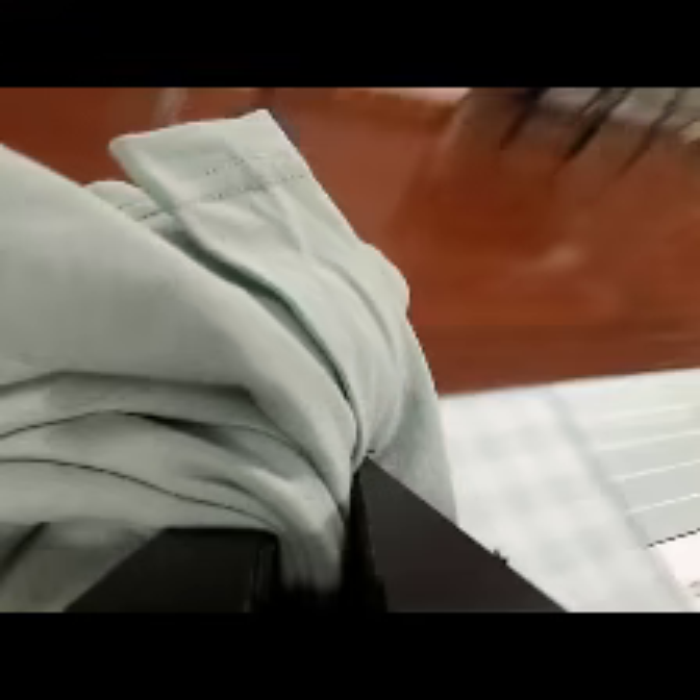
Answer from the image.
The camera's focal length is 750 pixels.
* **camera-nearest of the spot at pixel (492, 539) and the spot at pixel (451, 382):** spot at pixel (492, 539)
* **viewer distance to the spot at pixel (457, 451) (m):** 0.913
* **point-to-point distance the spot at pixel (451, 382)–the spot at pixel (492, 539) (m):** 0.227
